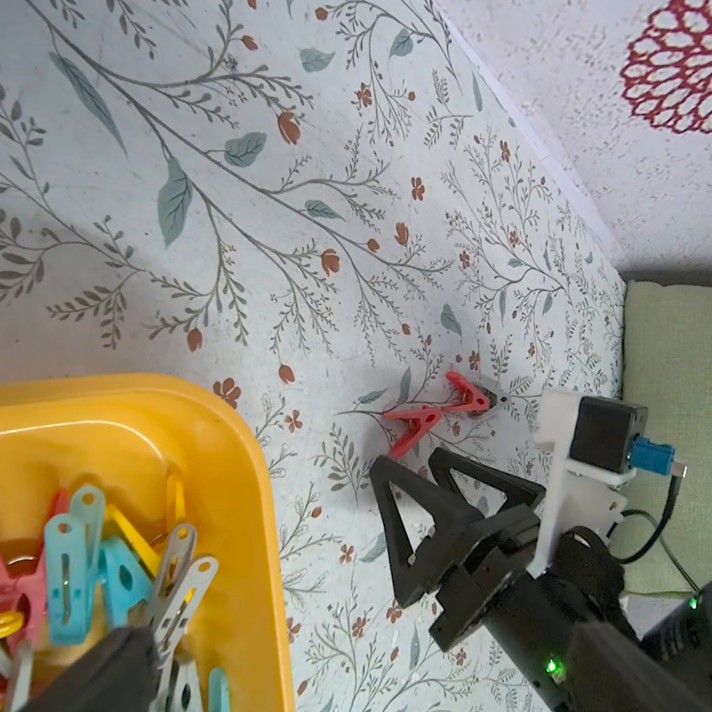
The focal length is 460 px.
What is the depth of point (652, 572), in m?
0.609
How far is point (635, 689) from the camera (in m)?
0.080
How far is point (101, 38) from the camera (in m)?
0.207
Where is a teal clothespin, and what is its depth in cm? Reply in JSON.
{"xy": [126, 583], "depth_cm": 20.0}
